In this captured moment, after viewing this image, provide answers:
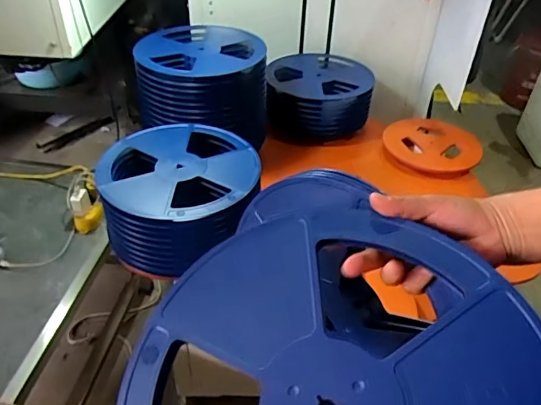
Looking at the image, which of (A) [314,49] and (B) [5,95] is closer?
(A) [314,49]

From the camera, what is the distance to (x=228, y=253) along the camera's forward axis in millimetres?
424

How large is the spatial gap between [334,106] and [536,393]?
1028 mm

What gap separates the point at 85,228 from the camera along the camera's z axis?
108.7 centimetres

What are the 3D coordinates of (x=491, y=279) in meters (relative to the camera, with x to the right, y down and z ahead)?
(0.169, 0.059, 0.364)

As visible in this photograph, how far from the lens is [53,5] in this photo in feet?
3.152

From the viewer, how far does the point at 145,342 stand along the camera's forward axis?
15.54 inches

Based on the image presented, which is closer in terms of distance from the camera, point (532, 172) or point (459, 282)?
point (459, 282)

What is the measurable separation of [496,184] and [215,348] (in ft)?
6.143

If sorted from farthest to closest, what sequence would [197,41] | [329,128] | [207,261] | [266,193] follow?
[329,128], [197,41], [266,193], [207,261]

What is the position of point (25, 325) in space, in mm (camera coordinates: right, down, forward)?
(-466, 235, 906)

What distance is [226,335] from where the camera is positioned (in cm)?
38.7

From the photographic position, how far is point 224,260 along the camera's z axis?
1.382ft

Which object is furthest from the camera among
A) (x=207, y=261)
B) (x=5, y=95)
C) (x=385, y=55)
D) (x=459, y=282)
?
(x=5, y=95)

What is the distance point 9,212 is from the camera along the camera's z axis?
3.633 feet

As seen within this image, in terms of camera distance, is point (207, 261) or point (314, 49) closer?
point (207, 261)

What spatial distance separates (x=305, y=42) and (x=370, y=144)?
1.290 feet

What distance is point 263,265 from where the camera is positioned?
0.416 m

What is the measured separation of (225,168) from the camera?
3.098ft

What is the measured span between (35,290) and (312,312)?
769mm

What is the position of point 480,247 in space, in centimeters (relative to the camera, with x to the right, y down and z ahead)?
(17.8, 3.8, 40.5)

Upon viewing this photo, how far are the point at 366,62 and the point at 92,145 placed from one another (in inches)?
47.86

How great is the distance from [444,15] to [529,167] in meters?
0.999
